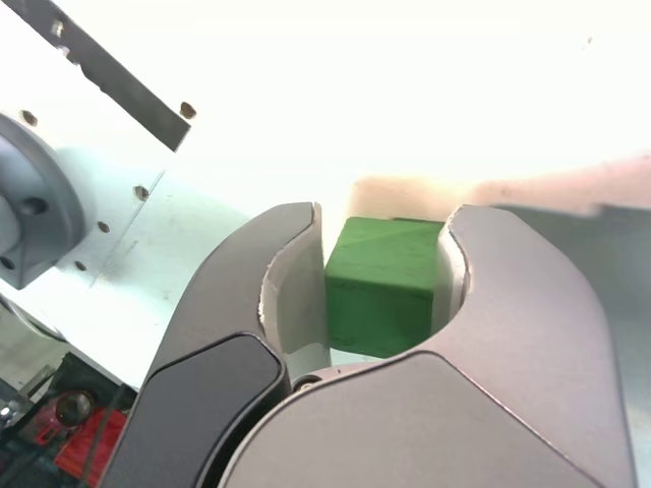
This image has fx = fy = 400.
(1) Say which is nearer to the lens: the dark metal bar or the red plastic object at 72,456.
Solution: dark metal bar
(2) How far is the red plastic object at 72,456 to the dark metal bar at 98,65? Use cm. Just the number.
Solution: 156.9
